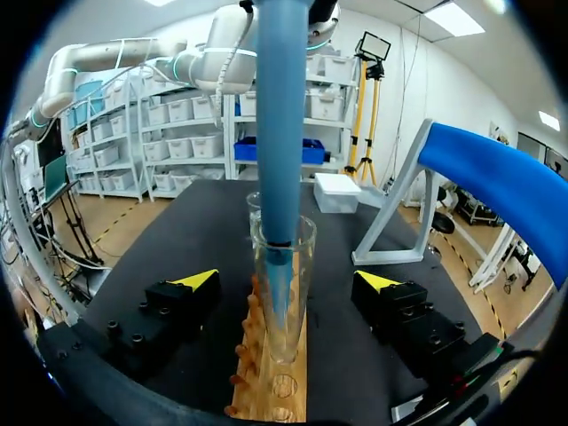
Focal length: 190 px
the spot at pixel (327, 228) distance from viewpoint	418 millimeters.
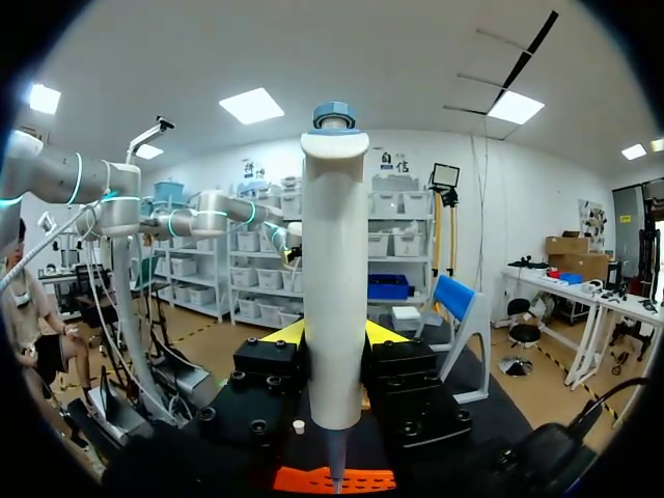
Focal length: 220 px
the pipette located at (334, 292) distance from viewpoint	86 millimeters.
